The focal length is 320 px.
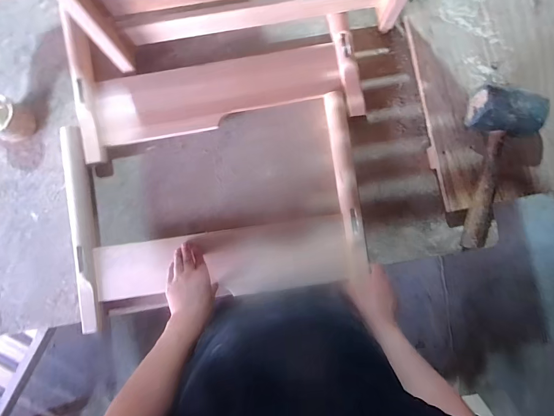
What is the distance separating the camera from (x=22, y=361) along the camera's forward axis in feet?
3.745

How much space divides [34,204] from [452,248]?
3.261 ft

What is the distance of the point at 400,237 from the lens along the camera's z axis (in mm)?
758

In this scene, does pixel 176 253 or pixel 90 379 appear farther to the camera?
pixel 90 379

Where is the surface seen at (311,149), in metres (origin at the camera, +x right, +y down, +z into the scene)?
(0.084, -0.142, 0.780)

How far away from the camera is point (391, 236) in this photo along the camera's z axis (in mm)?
753

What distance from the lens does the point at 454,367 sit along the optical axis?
1.411m

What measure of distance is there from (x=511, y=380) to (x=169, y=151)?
67.63 inches

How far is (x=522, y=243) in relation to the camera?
4.613 feet

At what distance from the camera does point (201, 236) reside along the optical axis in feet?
2.455

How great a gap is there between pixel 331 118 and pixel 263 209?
0.877 feet

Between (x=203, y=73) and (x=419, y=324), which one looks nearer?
(x=203, y=73)

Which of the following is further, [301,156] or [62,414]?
[62,414]

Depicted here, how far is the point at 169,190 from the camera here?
0.772 meters

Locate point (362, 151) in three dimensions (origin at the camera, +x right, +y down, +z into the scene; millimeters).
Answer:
(205, -135, 779)

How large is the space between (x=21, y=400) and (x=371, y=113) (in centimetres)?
184.0

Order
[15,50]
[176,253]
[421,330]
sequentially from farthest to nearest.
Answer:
1. [421,330]
2. [15,50]
3. [176,253]

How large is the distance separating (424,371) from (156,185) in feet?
2.176

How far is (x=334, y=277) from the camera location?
737mm

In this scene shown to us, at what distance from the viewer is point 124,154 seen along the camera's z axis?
767 millimetres

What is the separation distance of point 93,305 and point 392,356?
640mm

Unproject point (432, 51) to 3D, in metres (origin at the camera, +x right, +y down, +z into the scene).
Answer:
(0.353, -0.355, 0.732)

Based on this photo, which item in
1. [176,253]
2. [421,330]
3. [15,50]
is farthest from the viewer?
[421,330]
